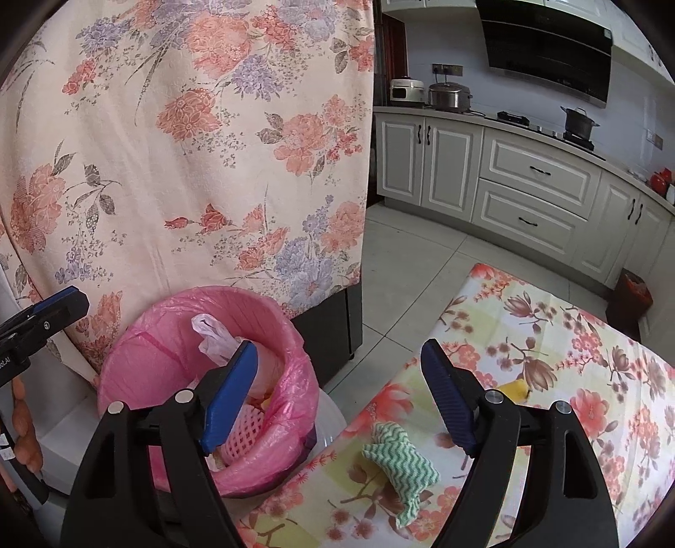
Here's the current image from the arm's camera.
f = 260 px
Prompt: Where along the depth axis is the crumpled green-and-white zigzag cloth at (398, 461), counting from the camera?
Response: about 168 millimetres

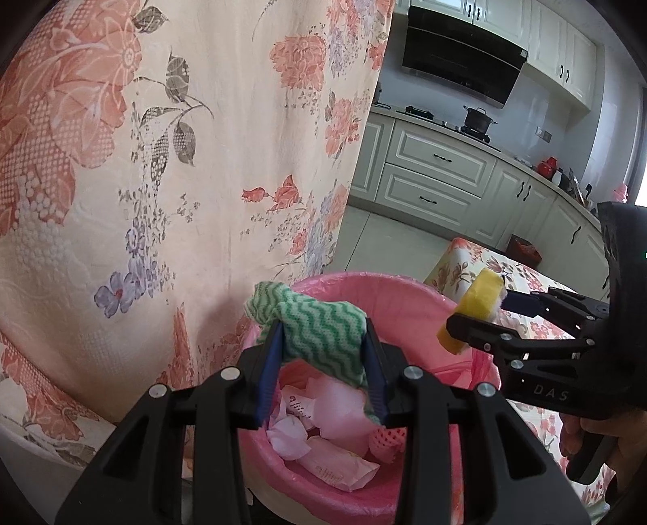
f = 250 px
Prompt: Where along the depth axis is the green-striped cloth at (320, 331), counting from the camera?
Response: about 108 millimetres

